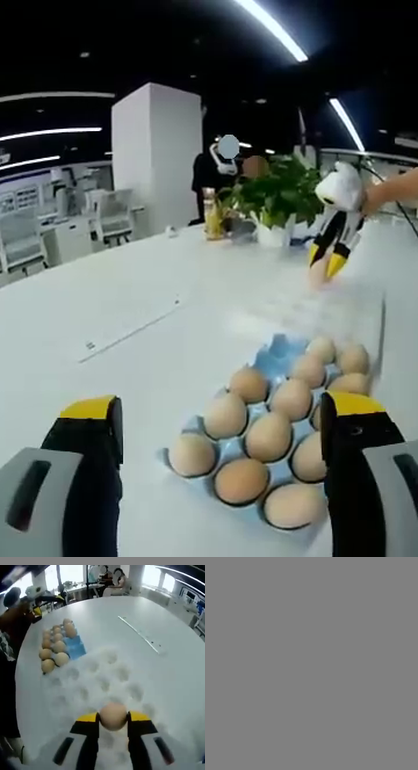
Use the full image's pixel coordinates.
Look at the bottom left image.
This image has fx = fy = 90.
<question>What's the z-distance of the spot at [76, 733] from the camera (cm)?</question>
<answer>6.1 cm.</answer>
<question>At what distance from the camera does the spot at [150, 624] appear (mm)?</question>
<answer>365 mm.</answer>
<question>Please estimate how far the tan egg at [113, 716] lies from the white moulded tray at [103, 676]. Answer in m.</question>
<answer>0.109 m.</answer>
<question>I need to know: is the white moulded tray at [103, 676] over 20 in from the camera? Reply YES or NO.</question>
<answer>NO.</answer>
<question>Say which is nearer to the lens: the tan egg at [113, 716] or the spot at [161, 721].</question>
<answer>The tan egg at [113, 716].</answer>
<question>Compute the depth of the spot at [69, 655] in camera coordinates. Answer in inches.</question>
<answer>9.3 in.</answer>
